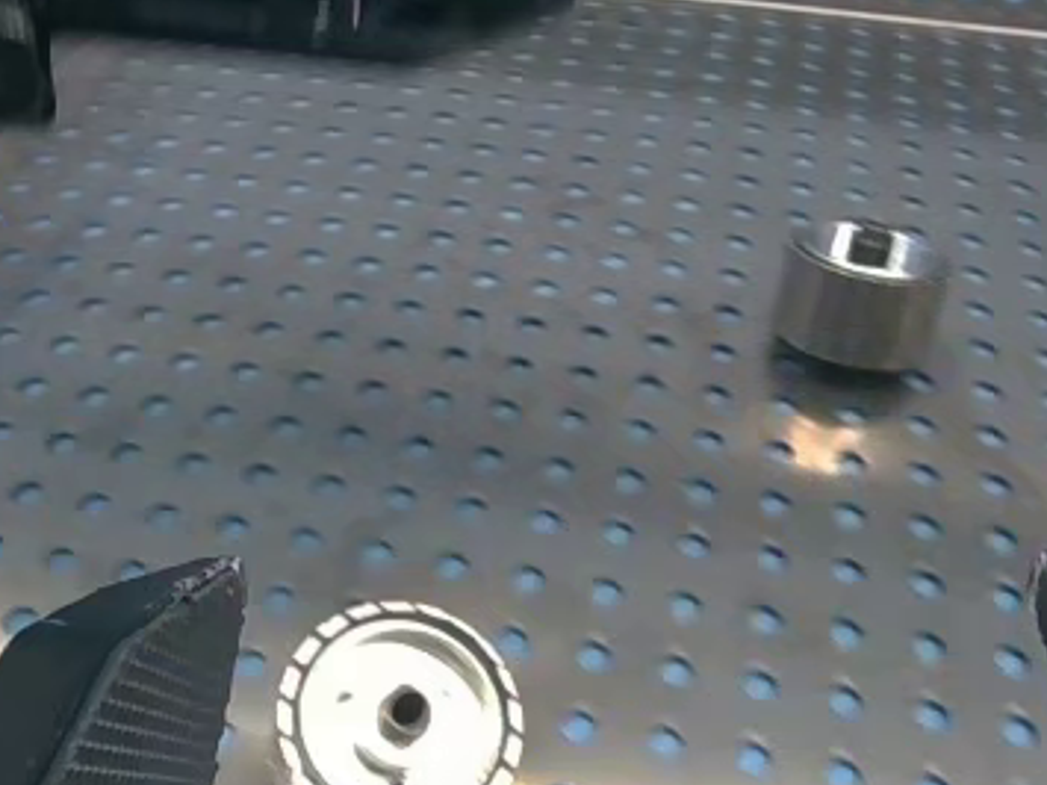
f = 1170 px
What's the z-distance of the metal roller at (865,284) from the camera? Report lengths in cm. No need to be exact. 29 centimeters
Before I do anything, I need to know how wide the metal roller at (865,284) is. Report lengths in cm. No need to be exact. 4 centimeters
